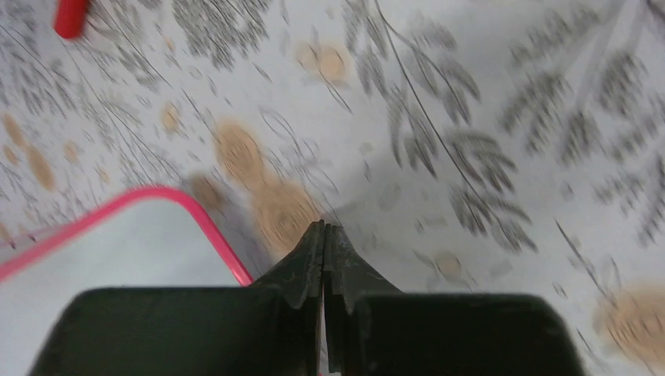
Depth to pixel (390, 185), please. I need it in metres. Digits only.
0.132
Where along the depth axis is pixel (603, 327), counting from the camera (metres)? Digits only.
0.112
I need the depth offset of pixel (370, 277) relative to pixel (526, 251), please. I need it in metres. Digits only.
-0.030
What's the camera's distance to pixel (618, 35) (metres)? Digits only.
0.086
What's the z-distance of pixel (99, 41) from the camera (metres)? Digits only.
0.190
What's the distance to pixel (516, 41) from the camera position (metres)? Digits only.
0.097
